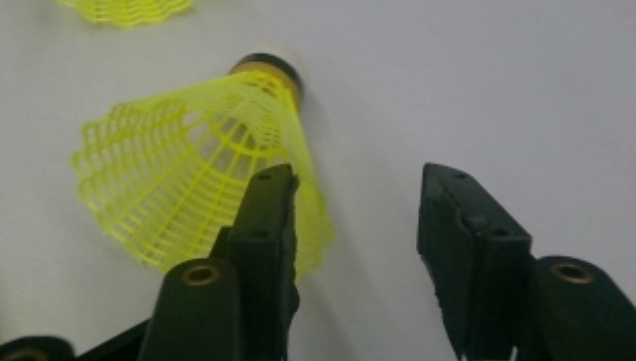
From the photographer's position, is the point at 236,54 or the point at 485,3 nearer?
the point at 236,54

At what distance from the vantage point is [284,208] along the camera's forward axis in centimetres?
8.3

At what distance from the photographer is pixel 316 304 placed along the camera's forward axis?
5.39 inches

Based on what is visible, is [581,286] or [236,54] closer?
[581,286]

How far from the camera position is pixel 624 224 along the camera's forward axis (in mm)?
175

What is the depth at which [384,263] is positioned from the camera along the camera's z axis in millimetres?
147

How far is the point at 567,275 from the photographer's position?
0.230ft

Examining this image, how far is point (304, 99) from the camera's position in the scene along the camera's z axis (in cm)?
17.1

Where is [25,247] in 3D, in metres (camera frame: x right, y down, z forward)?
(-0.084, 0.019, 0.128)

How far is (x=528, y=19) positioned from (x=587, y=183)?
0.310ft

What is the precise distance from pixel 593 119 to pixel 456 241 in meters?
0.160

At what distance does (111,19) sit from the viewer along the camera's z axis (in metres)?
0.169

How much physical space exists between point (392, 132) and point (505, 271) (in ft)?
0.347

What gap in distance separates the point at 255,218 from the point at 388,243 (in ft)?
0.266

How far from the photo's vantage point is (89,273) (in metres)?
0.128

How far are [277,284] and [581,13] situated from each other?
24.6 cm

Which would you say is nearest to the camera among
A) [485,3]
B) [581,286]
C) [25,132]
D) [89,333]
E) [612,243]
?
[581,286]

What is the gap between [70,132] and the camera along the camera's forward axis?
14.7 centimetres

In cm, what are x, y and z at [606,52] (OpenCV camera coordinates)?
(14.8, -6.6, 22.6)

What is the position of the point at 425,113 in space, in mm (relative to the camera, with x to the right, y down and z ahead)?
(44, -27, 181)

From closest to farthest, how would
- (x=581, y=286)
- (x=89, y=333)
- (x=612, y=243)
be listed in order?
(x=581, y=286) < (x=89, y=333) < (x=612, y=243)

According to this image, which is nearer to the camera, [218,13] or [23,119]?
[23,119]

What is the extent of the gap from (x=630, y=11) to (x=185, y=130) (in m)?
0.257
